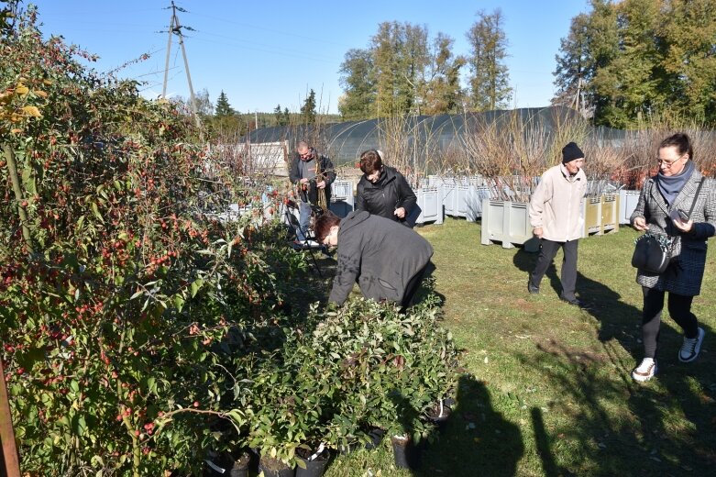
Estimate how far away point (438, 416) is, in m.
3.29
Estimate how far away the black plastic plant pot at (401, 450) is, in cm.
307.0
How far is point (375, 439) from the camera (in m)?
3.13
